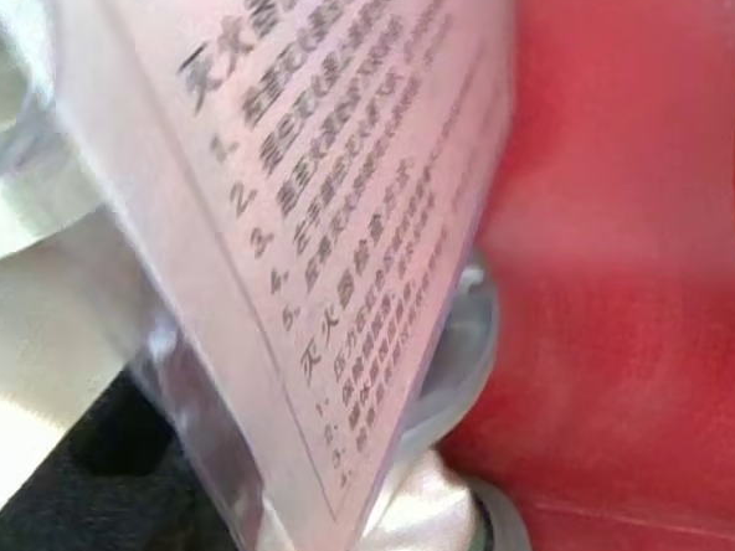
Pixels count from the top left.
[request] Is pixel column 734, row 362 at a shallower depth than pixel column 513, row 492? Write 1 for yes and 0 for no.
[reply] 1
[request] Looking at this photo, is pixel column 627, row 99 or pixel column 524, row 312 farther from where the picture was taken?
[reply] pixel column 524, row 312
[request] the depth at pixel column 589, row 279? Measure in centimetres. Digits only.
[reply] 29.6
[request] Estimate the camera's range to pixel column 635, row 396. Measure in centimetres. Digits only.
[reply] 35.1
